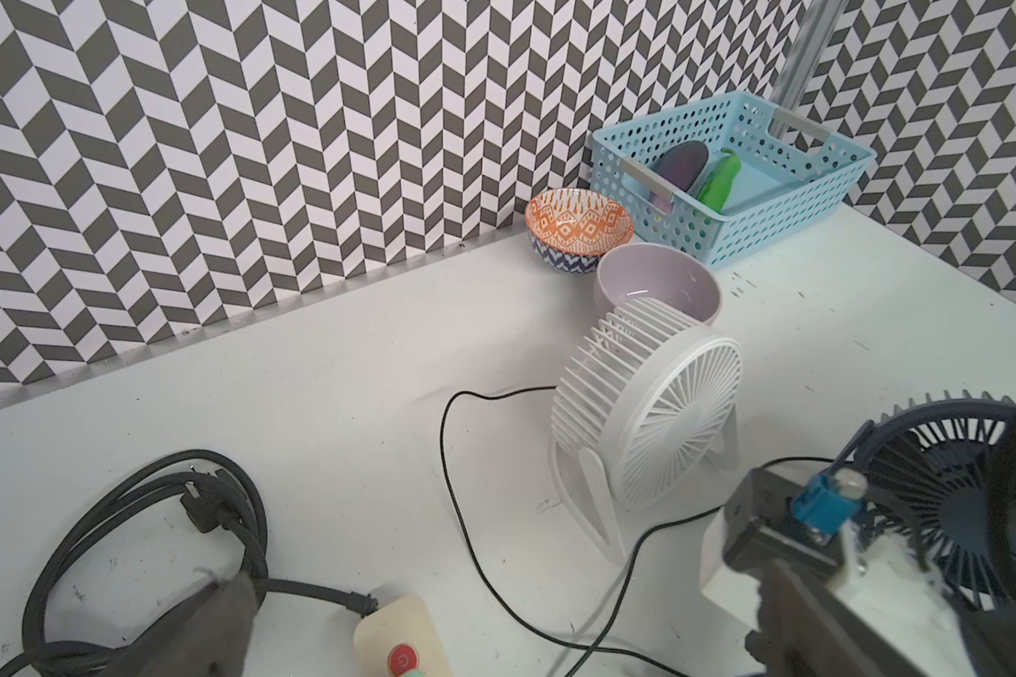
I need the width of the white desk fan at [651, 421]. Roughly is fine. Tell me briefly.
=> About 162 mm across.
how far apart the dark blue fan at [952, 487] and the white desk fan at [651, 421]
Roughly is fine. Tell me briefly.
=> Roughly 190 mm in a straight line.
